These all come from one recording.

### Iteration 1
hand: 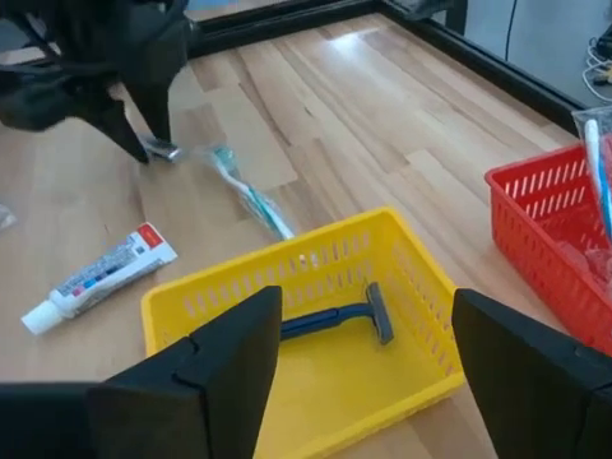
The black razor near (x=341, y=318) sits 0.251 m from the camera.

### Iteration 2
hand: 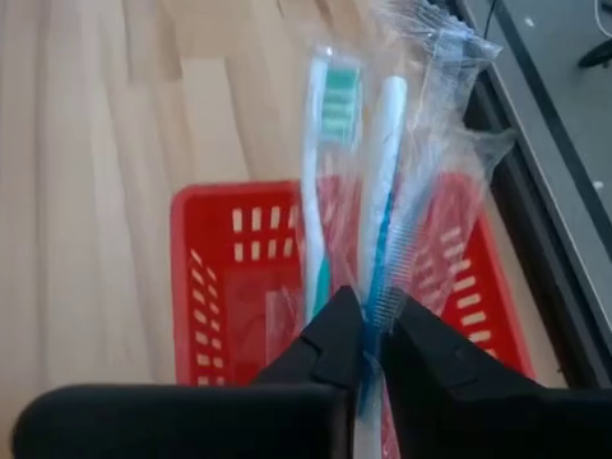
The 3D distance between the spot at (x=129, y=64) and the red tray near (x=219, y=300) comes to 0.138 m.
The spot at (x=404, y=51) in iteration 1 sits 0.521 m from the camera.
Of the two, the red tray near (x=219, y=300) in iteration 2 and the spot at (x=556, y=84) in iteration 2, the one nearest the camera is the red tray near (x=219, y=300) in iteration 2.
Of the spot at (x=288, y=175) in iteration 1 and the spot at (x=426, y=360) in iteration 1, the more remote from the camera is the spot at (x=288, y=175) in iteration 1.
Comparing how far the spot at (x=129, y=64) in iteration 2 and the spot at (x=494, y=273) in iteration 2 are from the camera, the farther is the spot at (x=129, y=64) in iteration 2.
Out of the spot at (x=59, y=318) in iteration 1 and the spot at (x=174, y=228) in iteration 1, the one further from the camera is the spot at (x=174, y=228) in iteration 1.
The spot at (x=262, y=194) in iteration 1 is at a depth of 0.359 m.
